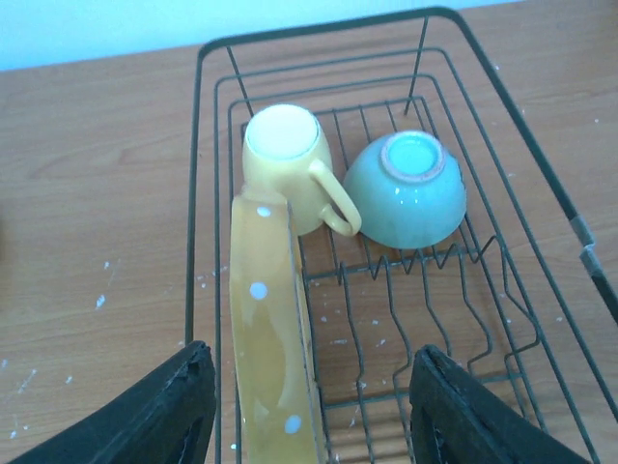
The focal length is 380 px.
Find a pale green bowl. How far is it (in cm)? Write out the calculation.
Location: (404, 186)
Opposite edges: (385, 135), (427, 245)
Apparent size = √((427 - 385)² + (245 - 135)²) = 118 px
Physical size ≈ 10.4 cm
Distance from the camera = focal length × physical size / apparent size = 380 × 10.4 / 118 = 33.5 cm
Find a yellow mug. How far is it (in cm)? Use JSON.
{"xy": [286, 152], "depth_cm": 27.9}
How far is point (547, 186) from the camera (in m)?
0.386
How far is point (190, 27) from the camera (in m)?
0.531
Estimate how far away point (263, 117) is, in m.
0.291
